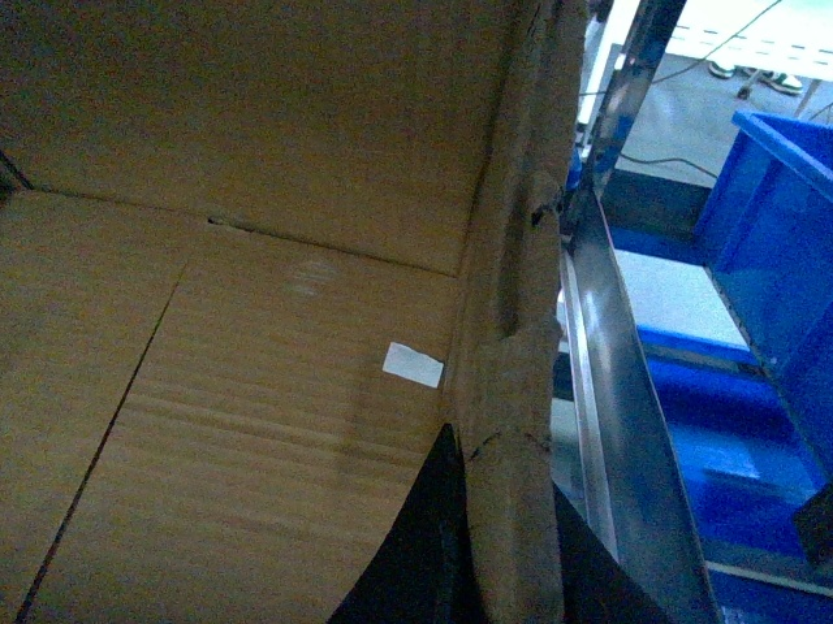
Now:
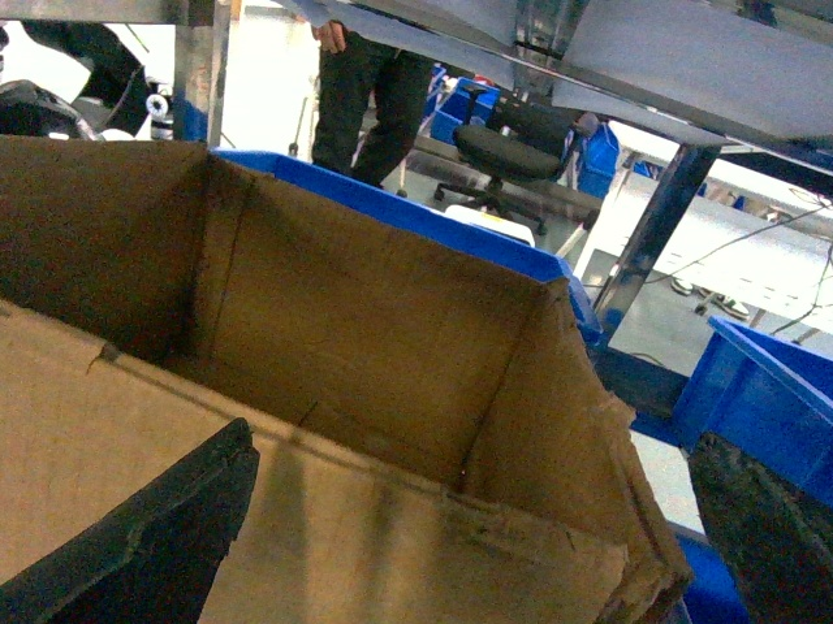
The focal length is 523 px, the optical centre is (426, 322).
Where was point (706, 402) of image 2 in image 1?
[730, 213]
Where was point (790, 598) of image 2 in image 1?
on the gripper
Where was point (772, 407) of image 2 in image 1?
[801, 212]
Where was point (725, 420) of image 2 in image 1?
[750, 232]
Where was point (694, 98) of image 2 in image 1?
out of view
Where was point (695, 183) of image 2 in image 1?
out of view
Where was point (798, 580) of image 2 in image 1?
on the gripper
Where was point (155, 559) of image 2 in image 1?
on the gripper
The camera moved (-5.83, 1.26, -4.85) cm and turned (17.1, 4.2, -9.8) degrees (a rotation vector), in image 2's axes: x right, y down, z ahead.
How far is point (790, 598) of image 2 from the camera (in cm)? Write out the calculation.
Same point in image 1: it moves with the camera, so can't triangulate
Depth by eye ≈ 7.7 cm
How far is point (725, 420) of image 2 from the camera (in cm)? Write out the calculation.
Same point in image 1: (750, 232)
Lens distortion: small
Without the rotation = (750, 232) rotated by (-17.1, -4.2, 9.8) degrees = (699, 441)
Shift in x = 699 - 725 = -26 px
Pixels from centre = 699 - 426 = 273 px
Depth = (focal length * move right - pixels from centre * move ahead) / shift = (523 * (-5.83) - 273 * (-4.85)) / (-26) = (-3049.09 - (-1324.05)) / (-26) = -1725.04 / (-26) = 66.3 cm
